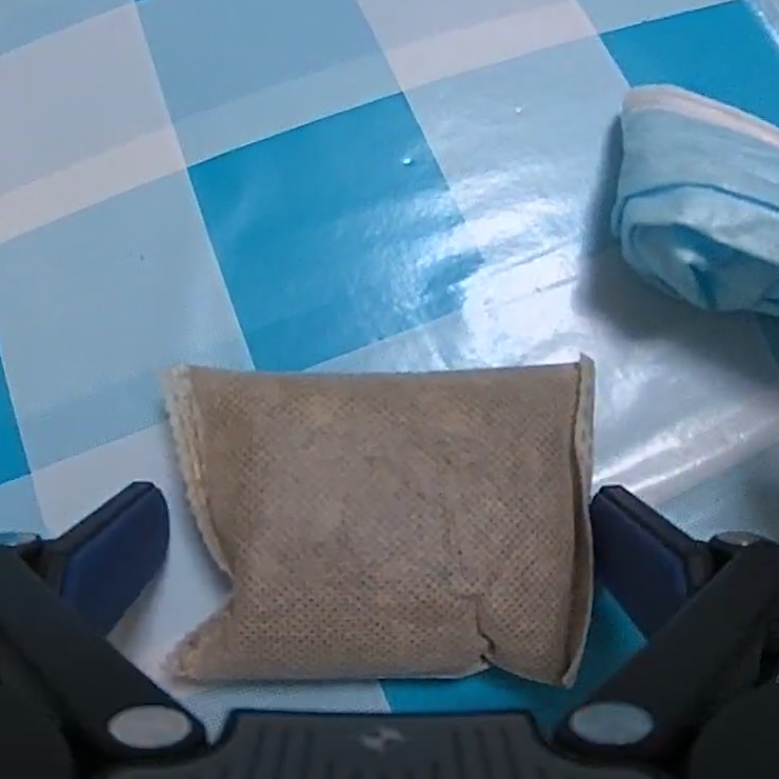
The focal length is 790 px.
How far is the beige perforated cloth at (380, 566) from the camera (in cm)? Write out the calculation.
Physical size: about 5.7 cm
Endpoints: (378, 375), (382, 676)
Size in the image = sqrt((382 - 378)^2 + (676 - 375)^2) = 301 px
Distance = focal length * physical size / size in the image = 790 * 5.7 / 301 = 15.0 cm
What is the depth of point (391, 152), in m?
0.18
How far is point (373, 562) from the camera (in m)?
0.13
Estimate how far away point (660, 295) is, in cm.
16.9
